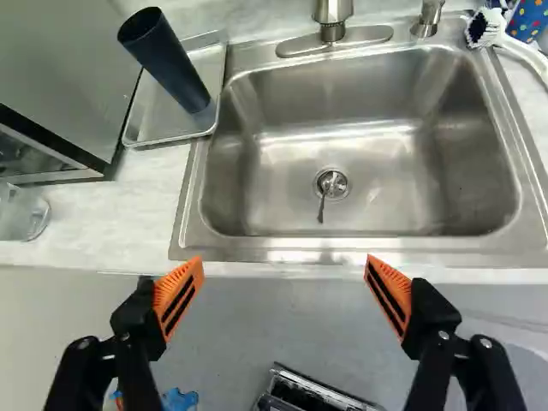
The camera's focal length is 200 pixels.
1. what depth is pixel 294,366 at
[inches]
It's roughly 38.0 inches from the lens.
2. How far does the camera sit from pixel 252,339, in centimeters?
It's roughly 102.7 centimeters from the lens.
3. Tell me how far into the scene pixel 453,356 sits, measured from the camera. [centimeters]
Around 9.4 centimeters.
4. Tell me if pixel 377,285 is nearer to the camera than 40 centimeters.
yes
